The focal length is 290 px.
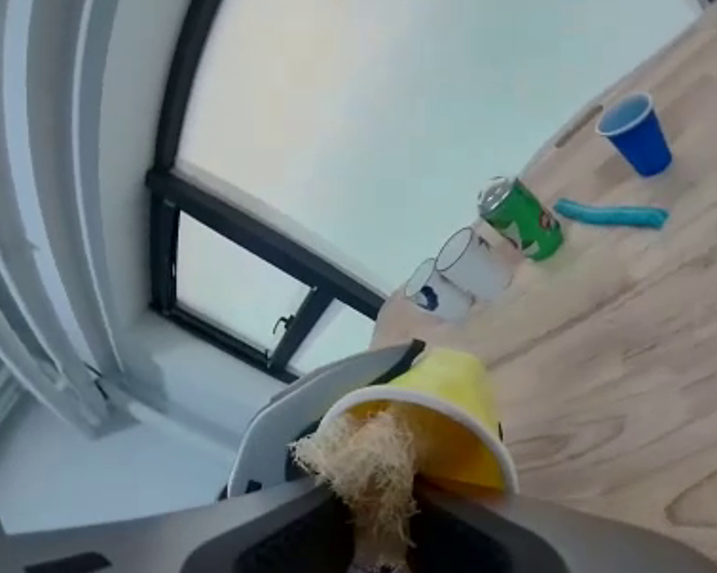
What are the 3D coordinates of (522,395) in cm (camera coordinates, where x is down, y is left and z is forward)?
(10.9, -17.0, 25.5)

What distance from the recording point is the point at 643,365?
15.8cm

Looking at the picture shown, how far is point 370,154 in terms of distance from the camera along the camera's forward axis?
3.000ft

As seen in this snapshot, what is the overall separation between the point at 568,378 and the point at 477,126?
812mm

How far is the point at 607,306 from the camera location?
0.719ft

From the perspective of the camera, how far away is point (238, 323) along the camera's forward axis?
1628 mm

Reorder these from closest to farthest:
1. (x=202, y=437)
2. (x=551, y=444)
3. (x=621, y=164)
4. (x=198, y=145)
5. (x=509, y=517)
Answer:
(x=509, y=517), (x=551, y=444), (x=621, y=164), (x=198, y=145), (x=202, y=437)

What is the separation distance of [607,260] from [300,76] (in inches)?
37.06

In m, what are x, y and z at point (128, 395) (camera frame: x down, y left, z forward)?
(0.726, 1.706, 1.702)

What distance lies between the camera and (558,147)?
1.500ft

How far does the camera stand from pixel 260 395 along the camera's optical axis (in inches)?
64.93

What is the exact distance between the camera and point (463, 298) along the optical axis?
1.407ft

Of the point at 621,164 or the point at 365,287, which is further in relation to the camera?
the point at 365,287

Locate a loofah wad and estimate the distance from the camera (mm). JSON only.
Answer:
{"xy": [367, 463], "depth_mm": 82}

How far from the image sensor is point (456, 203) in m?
0.942

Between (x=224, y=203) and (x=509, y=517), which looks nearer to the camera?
(x=509, y=517)

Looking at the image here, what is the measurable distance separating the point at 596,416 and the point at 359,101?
947 millimetres

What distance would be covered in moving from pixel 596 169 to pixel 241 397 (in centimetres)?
183.5
